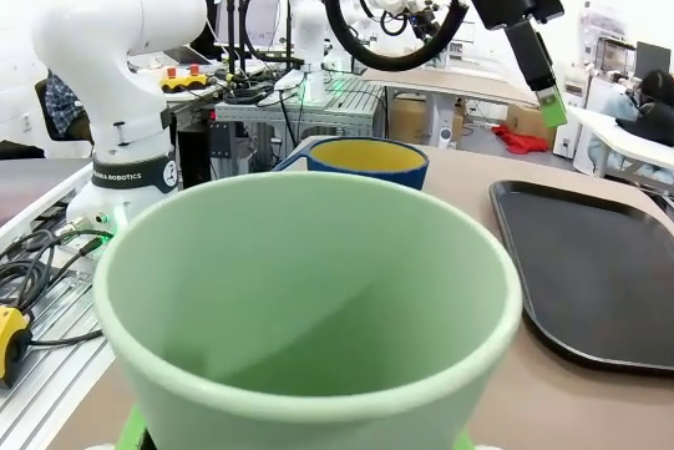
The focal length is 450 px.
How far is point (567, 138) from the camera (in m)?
3.428
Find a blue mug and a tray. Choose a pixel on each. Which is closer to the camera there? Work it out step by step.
Blue mug: pixel (354, 151), depth ≈ 29.4 cm
Tray: pixel (603, 267), depth ≈ 38.2 cm
Depths: 29.4 < 38.2
Closer: blue mug
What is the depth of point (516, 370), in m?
0.277
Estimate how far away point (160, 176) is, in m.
0.597
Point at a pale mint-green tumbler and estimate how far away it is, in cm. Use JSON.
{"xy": [309, 328], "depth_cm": 13.5}
